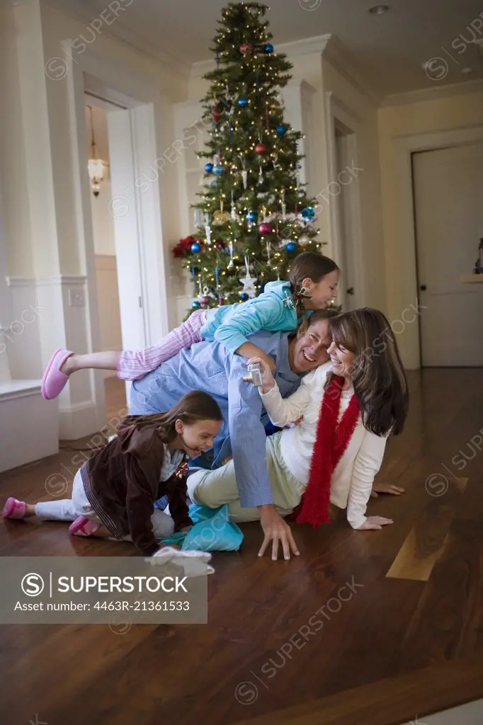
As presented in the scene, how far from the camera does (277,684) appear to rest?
4.60 feet

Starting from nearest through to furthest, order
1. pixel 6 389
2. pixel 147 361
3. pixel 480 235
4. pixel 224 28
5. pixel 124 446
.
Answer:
pixel 124 446, pixel 147 361, pixel 6 389, pixel 224 28, pixel 480 235

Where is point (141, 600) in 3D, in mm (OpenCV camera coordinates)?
(-274, 655, 1862)

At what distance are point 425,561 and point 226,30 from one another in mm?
3399

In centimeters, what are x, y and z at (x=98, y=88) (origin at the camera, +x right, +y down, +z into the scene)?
(-98, -187, 460)

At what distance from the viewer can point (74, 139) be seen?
4199 mm

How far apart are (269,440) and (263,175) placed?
84.5 inches

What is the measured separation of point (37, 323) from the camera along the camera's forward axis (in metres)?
4.18

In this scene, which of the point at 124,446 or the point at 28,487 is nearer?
the point at 124,446

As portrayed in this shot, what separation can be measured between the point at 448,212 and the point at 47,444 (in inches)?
197

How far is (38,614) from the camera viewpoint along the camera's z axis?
1808 millimetres

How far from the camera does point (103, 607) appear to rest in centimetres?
183

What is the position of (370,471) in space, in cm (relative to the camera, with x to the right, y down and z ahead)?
(44, 37, 230)

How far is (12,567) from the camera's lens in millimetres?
2119

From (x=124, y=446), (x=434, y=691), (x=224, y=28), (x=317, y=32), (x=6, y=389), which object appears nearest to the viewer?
(x=434, y=691)

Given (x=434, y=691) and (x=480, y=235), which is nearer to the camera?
(x=434, y=691)

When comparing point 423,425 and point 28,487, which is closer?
point 28,487

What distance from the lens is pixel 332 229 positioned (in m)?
5.61

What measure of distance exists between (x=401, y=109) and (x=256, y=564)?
6162 millimetres

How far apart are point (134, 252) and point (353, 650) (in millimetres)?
4155

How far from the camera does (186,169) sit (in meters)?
5.43

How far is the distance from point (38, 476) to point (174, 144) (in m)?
3.12

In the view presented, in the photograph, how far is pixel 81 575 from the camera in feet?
6.62
